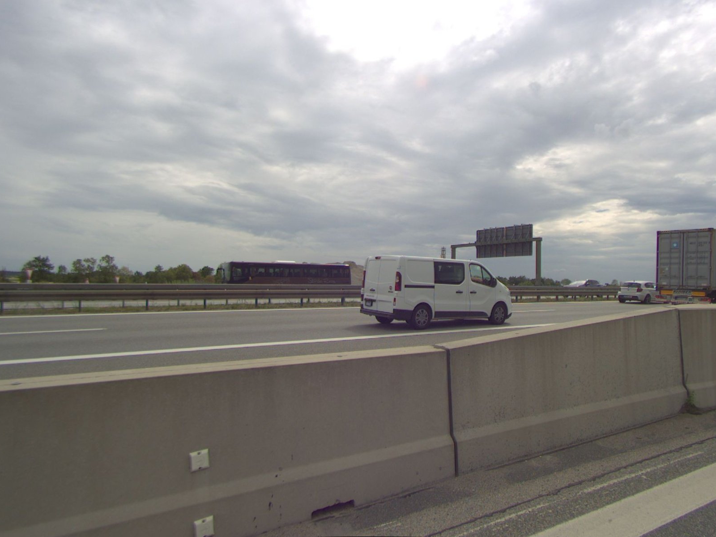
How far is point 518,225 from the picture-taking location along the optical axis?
197 ft

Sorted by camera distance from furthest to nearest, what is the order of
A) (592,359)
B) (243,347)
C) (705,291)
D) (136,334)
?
(705,291) → (136,334) → (243,347) → (592,359)

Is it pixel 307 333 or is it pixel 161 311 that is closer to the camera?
pixel 307 333

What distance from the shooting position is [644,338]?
474 centimetres

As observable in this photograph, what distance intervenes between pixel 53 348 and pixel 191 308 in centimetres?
798

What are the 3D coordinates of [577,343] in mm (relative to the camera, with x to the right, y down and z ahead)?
(2093, 687, 4113)

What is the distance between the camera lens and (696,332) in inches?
202

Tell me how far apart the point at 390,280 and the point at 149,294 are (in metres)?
9.37

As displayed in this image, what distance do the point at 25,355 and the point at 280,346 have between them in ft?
13.4

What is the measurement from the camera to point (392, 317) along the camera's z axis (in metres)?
11.4

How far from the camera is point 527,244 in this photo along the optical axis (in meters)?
58.9

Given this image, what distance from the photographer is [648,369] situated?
15.3 feet

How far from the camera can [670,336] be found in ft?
16.3

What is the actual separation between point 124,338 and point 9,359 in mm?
2170

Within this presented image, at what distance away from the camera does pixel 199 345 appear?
8.41 meters

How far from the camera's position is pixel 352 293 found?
10.7m

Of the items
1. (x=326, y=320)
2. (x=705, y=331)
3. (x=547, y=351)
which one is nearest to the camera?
(x=547, y=351)

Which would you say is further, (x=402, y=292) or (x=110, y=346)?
(x=402, y=292)

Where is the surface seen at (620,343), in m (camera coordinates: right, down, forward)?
(2.73, 0.75, 4.49)

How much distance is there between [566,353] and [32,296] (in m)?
15.8

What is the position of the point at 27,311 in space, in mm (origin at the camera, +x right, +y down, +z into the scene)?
(-10138, 1280, 13889)

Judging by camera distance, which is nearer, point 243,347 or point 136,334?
point 243,347

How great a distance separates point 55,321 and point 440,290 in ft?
33.0
